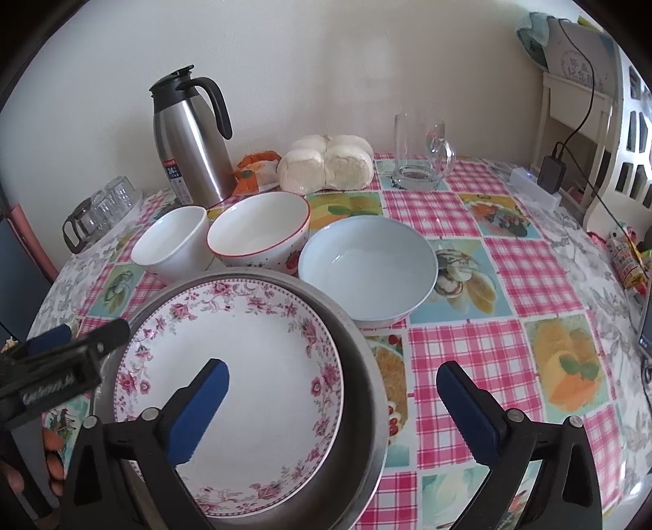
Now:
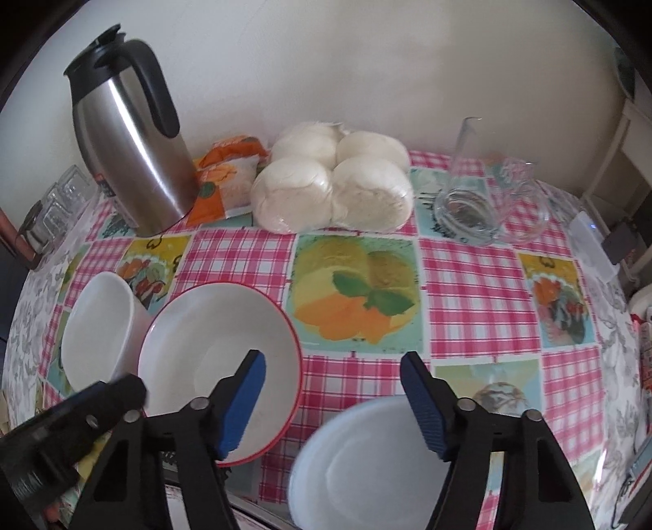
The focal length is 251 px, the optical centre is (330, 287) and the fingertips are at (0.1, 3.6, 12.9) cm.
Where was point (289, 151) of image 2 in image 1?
[298, 146]
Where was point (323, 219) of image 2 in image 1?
[320, 182]
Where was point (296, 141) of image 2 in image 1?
[302, 142]
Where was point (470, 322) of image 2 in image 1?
[418, 220]
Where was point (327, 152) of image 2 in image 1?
[320, 147]
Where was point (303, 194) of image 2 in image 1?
[308, 164]
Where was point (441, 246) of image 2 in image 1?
[397, 192]
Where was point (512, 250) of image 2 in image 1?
[452, 192]
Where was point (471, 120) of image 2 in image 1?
[402, 115]
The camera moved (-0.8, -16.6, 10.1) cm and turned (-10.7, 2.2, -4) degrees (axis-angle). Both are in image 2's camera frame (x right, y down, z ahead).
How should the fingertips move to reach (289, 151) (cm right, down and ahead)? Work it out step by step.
In image 1: (298, 146)
Lens distortion: too large to triangulate
Depth by eye: about 20.5 cm
Right of the camera: about -3.8 cm
Down from the camera: about -12.5 cm
Offset = (right, down, depth) - fingertips = (-3.8, -12.5, 20.5) - (0.1, 3.6, 12.9) = (-3.9, -16.1, 7.6) cm
Would the fingertips close on that exact spot? no
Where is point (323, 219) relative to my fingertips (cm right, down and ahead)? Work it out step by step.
In image 1: (320, 182)
Lens distortion: too large to triangulate
Depth by eye: about 22.4 cm
Right of the camera: about -0.7 cm
Down from the camera: about -6.2 cm
Offset = (right, down, depth) - fingertips = (-0.7, -6.2, 22.4) - (0.1, 3.6, 12.9) = (-0.8, -9.8, 9.5) cm
Would the fingertips close on that exact spot? no
